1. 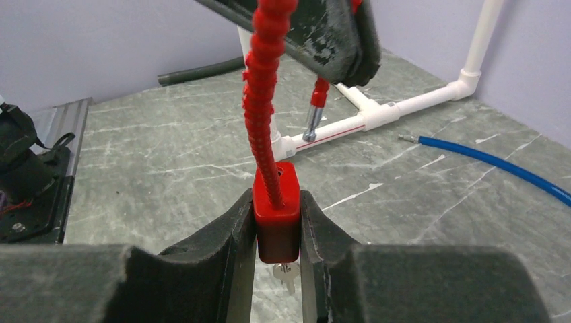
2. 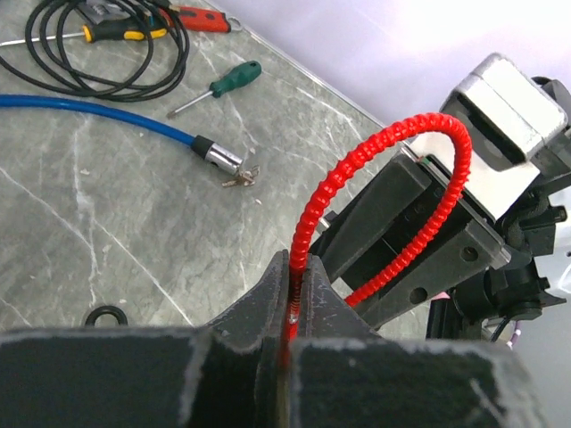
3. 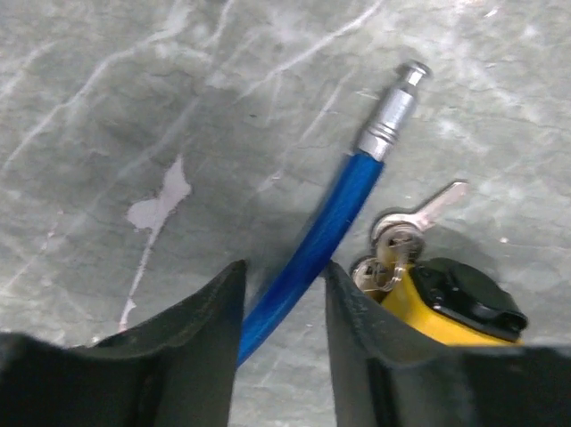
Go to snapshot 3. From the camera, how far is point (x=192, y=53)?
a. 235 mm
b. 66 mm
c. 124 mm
c
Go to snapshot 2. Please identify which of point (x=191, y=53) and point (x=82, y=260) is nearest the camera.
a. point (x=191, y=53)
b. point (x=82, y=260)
b
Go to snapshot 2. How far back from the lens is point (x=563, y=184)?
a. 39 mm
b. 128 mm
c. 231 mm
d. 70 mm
c
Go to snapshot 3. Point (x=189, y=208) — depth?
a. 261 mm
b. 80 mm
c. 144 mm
c
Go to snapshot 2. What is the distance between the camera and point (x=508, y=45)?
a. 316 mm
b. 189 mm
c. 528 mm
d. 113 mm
c
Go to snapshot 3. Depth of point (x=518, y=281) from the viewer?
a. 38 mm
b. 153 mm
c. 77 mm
b
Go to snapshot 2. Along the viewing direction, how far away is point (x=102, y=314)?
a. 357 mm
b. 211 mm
a
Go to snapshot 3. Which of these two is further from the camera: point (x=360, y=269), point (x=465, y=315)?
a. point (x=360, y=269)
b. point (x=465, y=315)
a
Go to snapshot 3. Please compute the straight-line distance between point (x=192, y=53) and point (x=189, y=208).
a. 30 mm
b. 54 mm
b
